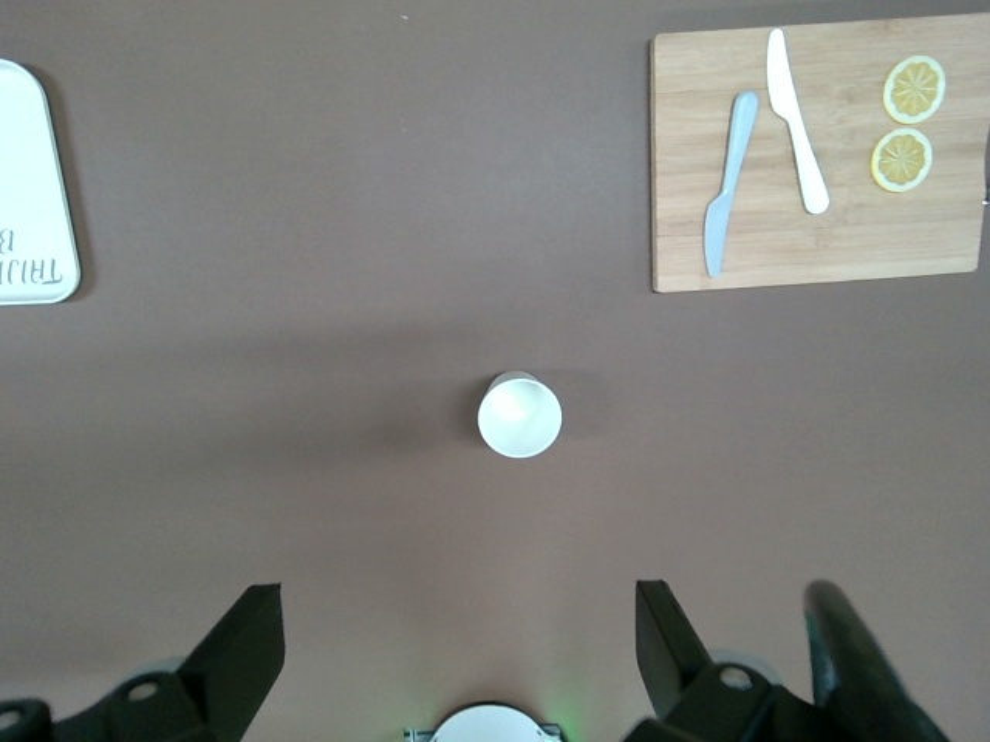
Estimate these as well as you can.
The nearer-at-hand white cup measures 7.7 cm across.
